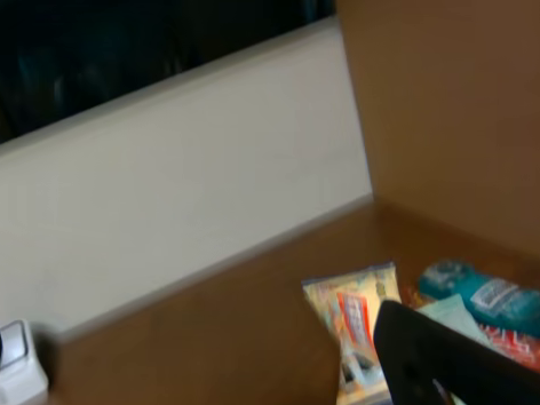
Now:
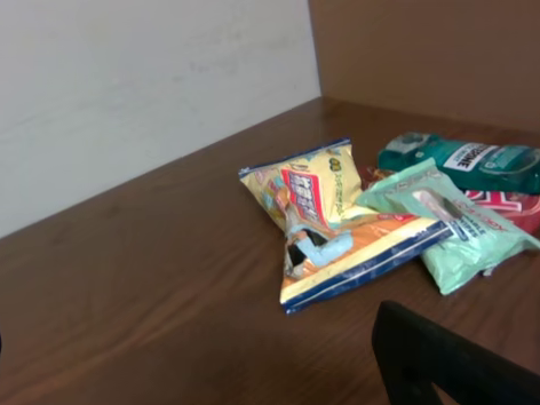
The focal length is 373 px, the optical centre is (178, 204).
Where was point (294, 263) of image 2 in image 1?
[346, 380]
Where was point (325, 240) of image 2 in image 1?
[370, 364]
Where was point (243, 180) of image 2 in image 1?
[305, 288]
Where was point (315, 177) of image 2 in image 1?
[364, 300]
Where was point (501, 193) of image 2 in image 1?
[514, 333]
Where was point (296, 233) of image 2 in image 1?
[348, 356]
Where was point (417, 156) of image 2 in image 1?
[449, 286]
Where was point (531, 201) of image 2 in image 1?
[537, 345]
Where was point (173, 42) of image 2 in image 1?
[246, 161]
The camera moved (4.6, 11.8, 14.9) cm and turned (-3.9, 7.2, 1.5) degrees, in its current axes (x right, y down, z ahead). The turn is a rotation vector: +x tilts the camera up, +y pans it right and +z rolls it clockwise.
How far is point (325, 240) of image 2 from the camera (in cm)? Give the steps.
Match in image 1: (370, 364)
Lens distortion: small
With the camera's turn undone = (370, 364) rotated by (3.9, -7.2, -1.5) degrees = (314, 323)
Disparity in y = 323 - 240 = 83 px
Pixels from centre = 323 - 204 = 119 px
Depth = (focal length * move down - pixels from centre * move ahead) / disparity = (373 * 11.8 - 119 * 14.9) / 83 = (4401.4 - 1773.1) / 83 = 2628.3 / 83 = 31.7 cm
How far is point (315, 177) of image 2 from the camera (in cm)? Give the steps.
Match in image 1: (364, 300)
Lens distortion: small
With the camera's turn undone = (364, 300) rotated by (3.9, -7.2, -1.5) degrees = (308, 265)
Disparity in y = 265 - 177 = 88 px
Pixels from centre = 265 - 204 = 61 px
Depth = (focal length * move down - pixels from centre * move ahead) / disparity = (373 * 11.8 - 61 * 14.9) / 88 = (4401.4 - 908.9) / 88 = 3492.5 / 88 = 39.7 cm
